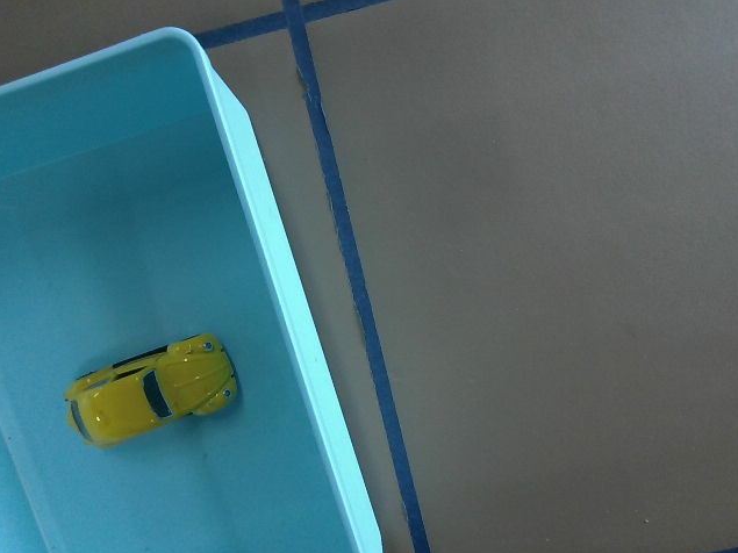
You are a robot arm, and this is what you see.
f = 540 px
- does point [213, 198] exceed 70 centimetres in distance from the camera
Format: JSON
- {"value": false}
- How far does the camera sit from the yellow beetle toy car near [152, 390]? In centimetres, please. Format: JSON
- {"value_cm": 32.1}
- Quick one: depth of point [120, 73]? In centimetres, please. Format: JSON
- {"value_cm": 25.2}
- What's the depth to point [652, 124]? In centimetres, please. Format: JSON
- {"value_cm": 32.9}
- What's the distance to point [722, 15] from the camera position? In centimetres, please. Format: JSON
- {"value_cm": 32.0}
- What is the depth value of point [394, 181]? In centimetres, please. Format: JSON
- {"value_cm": 33.8}
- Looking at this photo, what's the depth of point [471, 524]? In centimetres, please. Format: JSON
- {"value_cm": 36.0}
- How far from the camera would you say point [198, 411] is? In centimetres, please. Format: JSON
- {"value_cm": 33.3}
